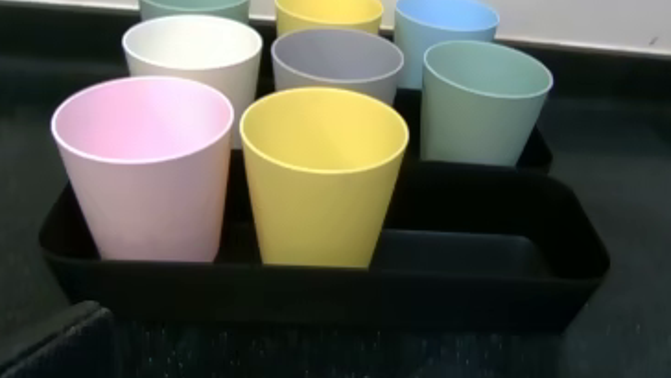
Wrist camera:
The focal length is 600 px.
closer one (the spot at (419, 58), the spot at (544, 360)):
spot at (544, 360)
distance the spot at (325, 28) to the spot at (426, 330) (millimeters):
189
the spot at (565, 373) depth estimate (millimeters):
275
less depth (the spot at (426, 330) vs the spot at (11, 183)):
spot at (426, 330)
